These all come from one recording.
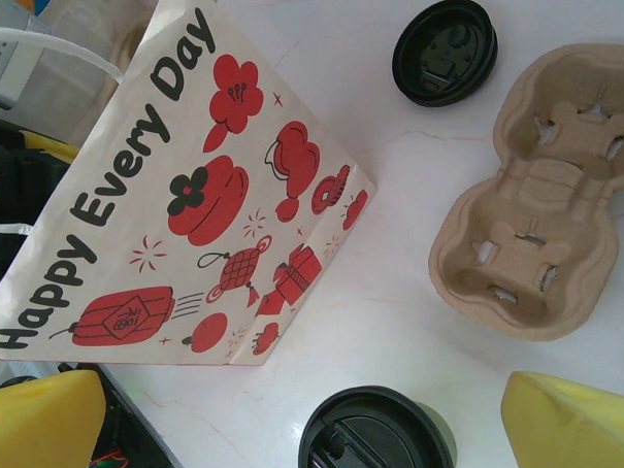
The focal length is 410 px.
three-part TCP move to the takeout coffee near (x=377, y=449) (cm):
4 right; 12 down; 7 forward
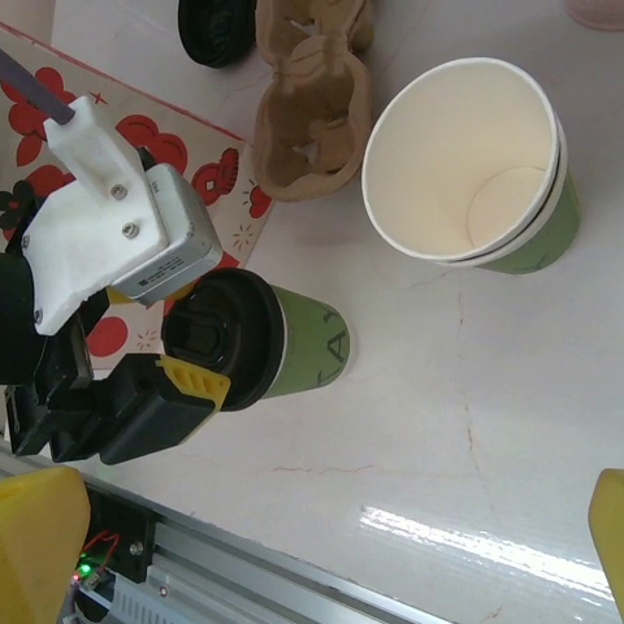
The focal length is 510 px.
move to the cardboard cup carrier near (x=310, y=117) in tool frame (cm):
2 left; 3 up; 38 forward
